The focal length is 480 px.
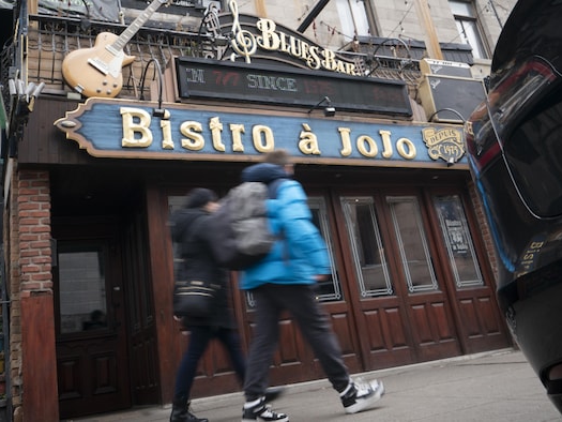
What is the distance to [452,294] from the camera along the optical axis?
784cm

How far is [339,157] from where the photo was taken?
703cm

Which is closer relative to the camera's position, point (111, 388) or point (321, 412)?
point (321, 412)

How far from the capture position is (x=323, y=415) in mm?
3552

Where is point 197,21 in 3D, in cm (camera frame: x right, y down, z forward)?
(-148, -334, 854)

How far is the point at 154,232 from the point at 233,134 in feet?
5.45

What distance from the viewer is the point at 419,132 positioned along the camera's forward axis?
793 cm

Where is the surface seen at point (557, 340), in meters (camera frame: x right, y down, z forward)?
(0.92, 0.43, 1.63)

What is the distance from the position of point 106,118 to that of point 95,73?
0.87m

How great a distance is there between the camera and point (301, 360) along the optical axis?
6.52 metres

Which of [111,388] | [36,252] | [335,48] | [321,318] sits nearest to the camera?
[321,318]

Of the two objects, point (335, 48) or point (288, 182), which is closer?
point (288, 182)

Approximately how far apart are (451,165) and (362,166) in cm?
173

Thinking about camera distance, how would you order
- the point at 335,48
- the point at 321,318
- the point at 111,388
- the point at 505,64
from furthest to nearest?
the point at 335,48 → the point at 111,388 → the point at 321,318 → the point at 505,64

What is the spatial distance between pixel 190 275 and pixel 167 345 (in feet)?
8.84

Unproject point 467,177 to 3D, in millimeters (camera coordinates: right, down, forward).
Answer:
(3330, -603, 8698)

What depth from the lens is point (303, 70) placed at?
7.50 m

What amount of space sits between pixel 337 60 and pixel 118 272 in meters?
5.09

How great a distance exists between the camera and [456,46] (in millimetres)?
10965

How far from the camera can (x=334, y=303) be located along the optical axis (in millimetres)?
7008

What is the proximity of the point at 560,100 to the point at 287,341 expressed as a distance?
538 centimetres

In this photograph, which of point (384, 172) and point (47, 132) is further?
point (384, 172)

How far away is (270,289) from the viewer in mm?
3220
